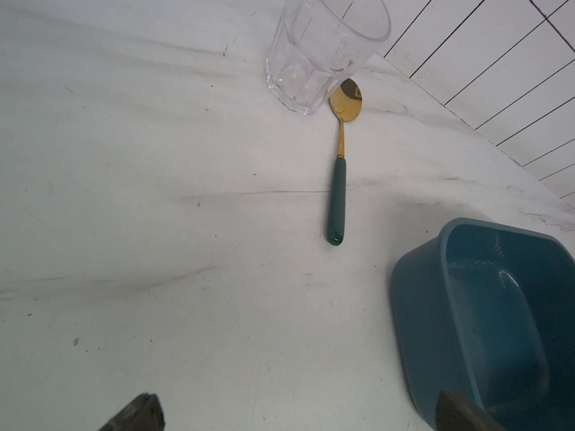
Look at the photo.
Prompt: Are my finger tips less than 10 cm off from the teal handle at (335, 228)?
Response: nope

Prompt: How far is the spoon beyond where the jaws currently end, along the gripper axis? In cm, please.
Response: 26.5 cm

Prompt: In this camera frame, is the spoon above or below where the gripper is pointing, i.e. should it move up or down?
Response: up

Prompt: With respect to the gripper, is the spoon located on the left or on the right?
Response: right

